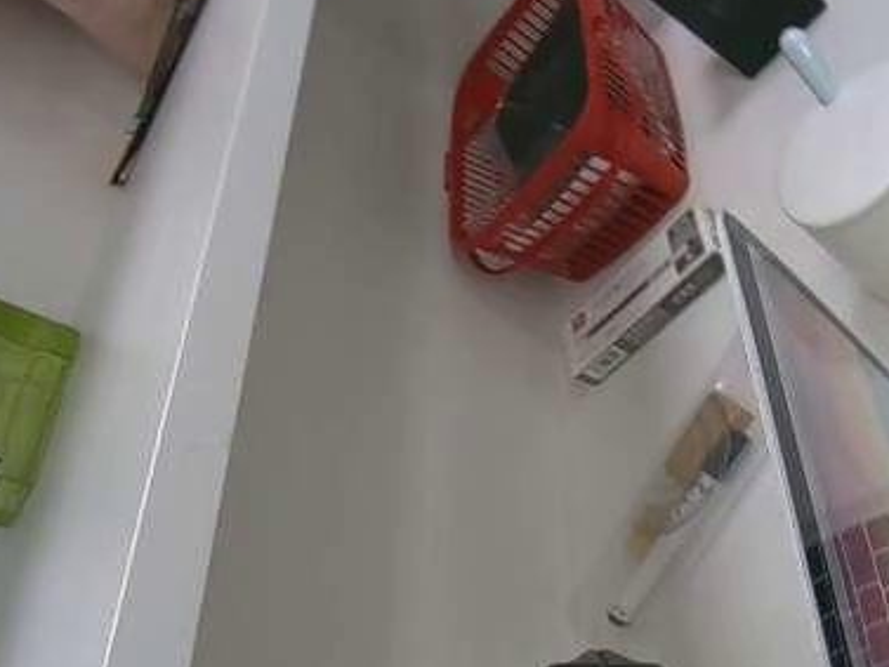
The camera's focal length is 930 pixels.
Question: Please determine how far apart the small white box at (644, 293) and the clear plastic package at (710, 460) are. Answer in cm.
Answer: About 14.3 centimetres.

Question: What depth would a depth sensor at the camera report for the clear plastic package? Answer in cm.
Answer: About 52.5 centimetres.

